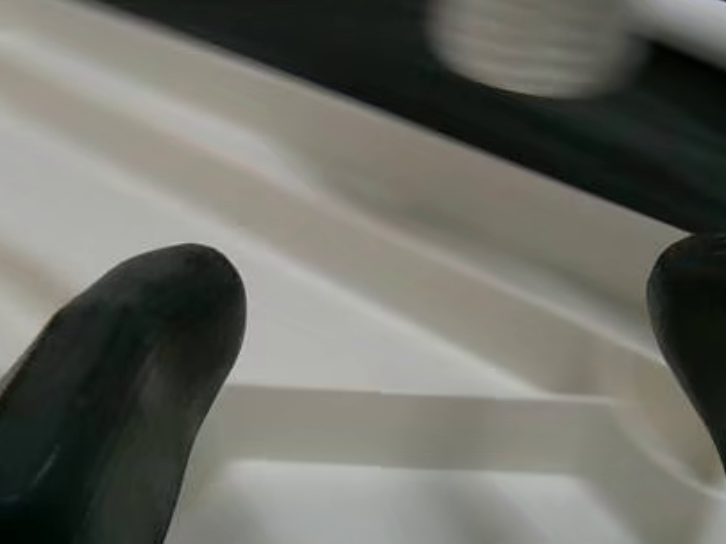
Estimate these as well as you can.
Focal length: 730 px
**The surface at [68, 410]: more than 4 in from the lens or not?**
No.

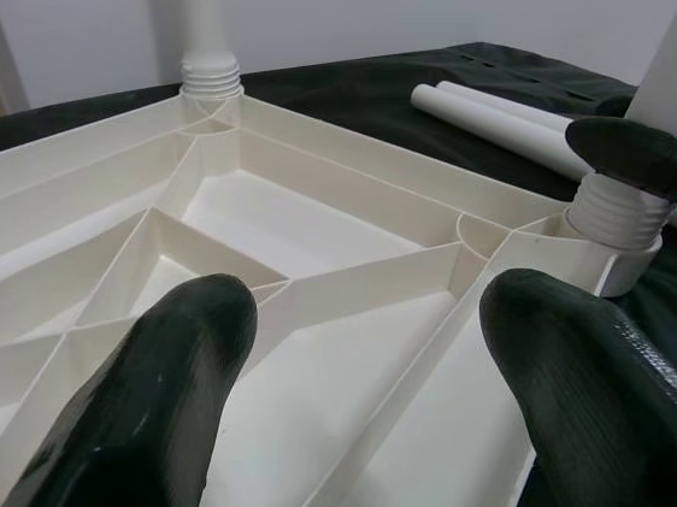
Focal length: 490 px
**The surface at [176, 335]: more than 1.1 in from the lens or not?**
Yes.

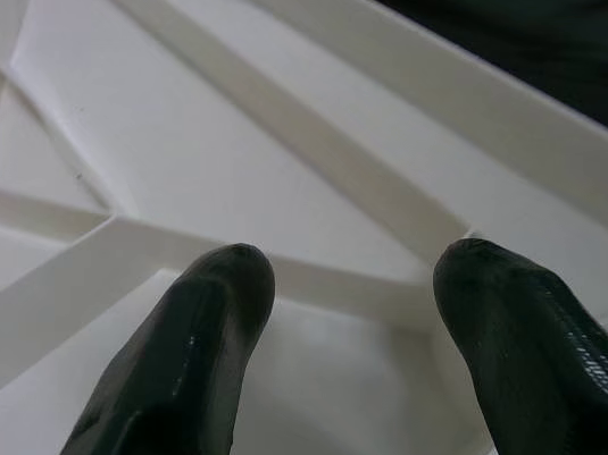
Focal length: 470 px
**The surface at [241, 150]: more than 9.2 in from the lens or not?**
No.

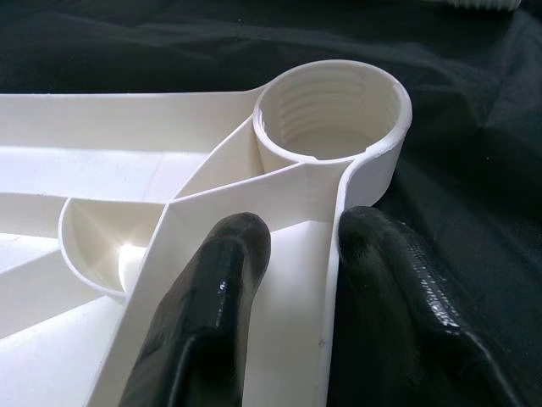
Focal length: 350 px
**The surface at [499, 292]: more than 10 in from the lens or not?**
No.

